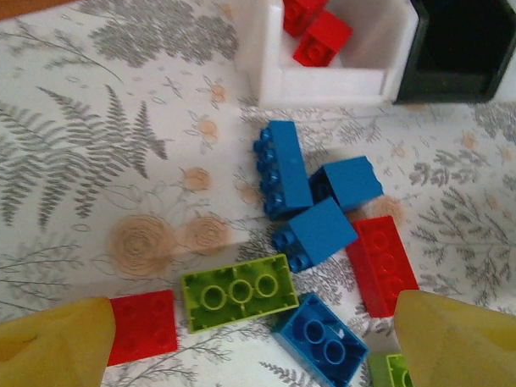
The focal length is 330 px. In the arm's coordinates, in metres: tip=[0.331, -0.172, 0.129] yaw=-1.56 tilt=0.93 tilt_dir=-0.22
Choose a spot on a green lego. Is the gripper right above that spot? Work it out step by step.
Green lego: at (253, 289)
Going straight down, the gripper lands at: (201, 328)
Offset right in the picture ≈ 0.029 m
Offset up in the picture ≈ 0.022 m
Picture right, in the arm's axes = (cos(yaw), sin(yaw)) = (cos(-1.56), sin(-1.56)) = (0.011, -1.000)
Picture up, in the arm's axes = (-sin(yaw), cos(yaw)) = (1.000, 0.011)
Move = offset right × picture right + offset up × picture up = 0.029 × (0.011, -1.000) + 0.022 × (1.000, 0.011) = (0.022, -0.029) m
Target = tip + move = (0.331, -0.172) + (0.022, -0.029) = (0.353, -0.201) m
Distance to move = √(0.022² + (-0.029)²) = 0.036 m
Lined up (within 0.02 m)? 0.036 ≥ 0.02, so no
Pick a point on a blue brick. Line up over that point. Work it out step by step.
Blue brick: at (311, 333)
Going straight down, the gripper lands at: (201, 328)
Offset right in the picture ≈ 0.067 m
Offset up in the picture ≈ -0.002 m
Picture right, in the arm's axes = (cos(yaw), sin(yaw)) = (cos(-1.56), sin(-1.56)) = (0.011, -1.000)
Picture up, in the arm's axes = (-sin(yaw), cos(yaw)) = (1.000, 0.011)
Move = offset right × picture right + offset up × picture up = 0.067 × (0.011, -1.000) + (-0.002) × (1.000, 0.011) = (-0.001, -0.067) m
Target = tip + move = (0.331, -0.172) + (-0.001, -0.067) = (0.330, -0.239) m
Distance to move = √((-0.001)² + (-0.067)²) = 0.067 m
Lined up to begin with (within 0.02 m)? 0.067 ≥ 0.02, so no
